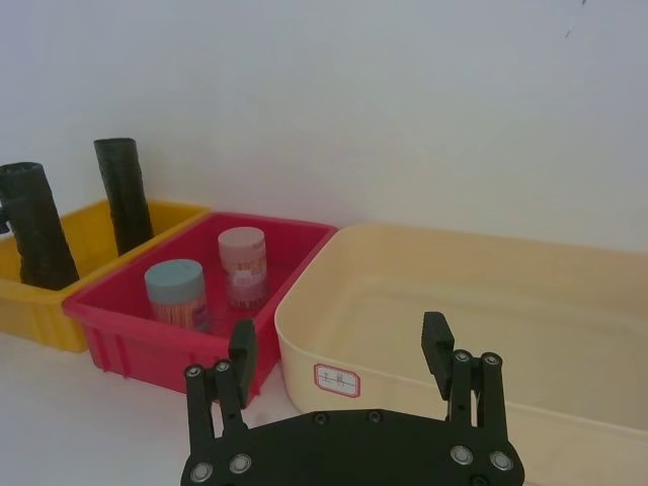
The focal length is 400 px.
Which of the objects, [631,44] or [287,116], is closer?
[631,44]

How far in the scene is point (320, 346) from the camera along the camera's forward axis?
386 mm

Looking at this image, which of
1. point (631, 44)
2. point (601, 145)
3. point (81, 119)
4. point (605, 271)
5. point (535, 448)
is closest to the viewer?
point (535, 448)

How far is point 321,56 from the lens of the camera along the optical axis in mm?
419

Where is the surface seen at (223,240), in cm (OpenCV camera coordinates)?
(-10.2, -0.3, 41.8)

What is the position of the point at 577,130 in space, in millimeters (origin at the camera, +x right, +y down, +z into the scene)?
(241, -106, 371)

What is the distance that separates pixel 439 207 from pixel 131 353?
0.34 metres

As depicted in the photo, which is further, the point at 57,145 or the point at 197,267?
the point at 57,145

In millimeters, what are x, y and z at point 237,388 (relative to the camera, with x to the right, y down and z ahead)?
(-30, 52, 143)

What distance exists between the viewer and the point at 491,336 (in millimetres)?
395

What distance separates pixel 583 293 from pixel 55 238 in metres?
0.55

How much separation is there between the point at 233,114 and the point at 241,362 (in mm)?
395

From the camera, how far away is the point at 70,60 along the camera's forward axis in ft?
1.75

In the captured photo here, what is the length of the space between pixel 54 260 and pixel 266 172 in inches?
9.87

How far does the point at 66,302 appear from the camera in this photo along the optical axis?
0.34 m

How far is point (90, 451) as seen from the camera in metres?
0.30

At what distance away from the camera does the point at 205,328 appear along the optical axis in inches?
14.71

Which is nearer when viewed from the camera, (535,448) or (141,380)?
(535,448)

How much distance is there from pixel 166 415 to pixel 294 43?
0.38m

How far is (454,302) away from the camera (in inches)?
17.45

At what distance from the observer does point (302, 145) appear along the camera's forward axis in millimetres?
468

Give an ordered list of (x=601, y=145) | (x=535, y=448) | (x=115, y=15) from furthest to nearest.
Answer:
1. (x=115, y=15)
2. (x=601, y=145)
3. (x=535, y=448)

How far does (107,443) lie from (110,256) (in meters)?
0.33
